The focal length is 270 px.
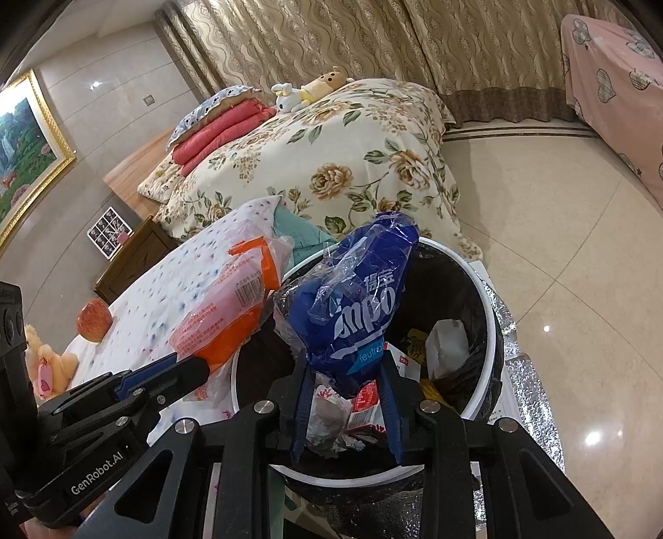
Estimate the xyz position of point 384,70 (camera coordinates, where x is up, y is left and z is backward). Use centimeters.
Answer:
(134.0, -33.4, -139.0)

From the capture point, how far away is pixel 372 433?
0.169 meters

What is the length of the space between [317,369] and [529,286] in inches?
28.12

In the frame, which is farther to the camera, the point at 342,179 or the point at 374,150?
the point at 342,179

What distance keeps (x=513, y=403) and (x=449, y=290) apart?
23.0cm

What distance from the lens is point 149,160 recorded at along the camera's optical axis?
1438mm

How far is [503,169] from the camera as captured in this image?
0.970 m

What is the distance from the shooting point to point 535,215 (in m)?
0.720

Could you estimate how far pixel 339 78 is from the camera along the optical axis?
105.1cm

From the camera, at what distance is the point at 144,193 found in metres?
1.347

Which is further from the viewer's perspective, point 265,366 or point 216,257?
point 216,257

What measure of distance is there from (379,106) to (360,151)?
0.598 ft

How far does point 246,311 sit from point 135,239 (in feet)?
4.852

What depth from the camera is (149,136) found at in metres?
1.516

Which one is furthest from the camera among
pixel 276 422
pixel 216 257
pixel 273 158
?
pixel 273 158

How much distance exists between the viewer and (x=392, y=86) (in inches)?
36.93

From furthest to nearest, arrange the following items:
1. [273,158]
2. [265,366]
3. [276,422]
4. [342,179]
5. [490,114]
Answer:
[490,114] > [273,158] > [342,179] > [265,366] > [276,422]

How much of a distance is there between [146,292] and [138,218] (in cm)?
136.7

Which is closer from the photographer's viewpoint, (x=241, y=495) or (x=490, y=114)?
(x=241, y=495)

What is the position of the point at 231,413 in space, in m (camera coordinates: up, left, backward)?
(-0.103, 0.074, -0.163)

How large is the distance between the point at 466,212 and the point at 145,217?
1743 mm

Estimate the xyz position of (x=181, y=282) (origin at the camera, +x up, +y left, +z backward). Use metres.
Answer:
(-0.014, 0.203, -0.321)

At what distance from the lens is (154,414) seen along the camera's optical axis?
96mm
